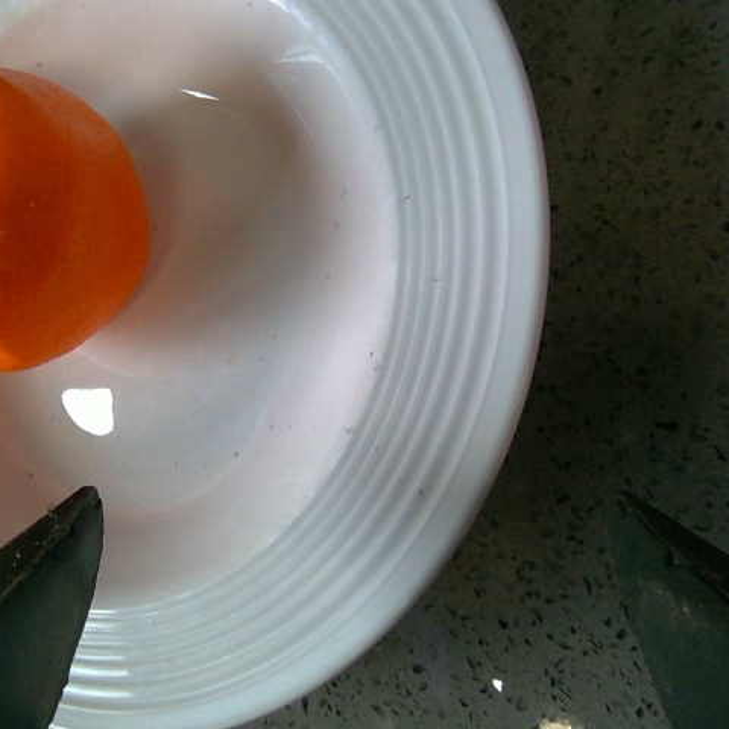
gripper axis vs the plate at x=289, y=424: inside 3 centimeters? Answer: yes
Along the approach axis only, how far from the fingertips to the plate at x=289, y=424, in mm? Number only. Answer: 46
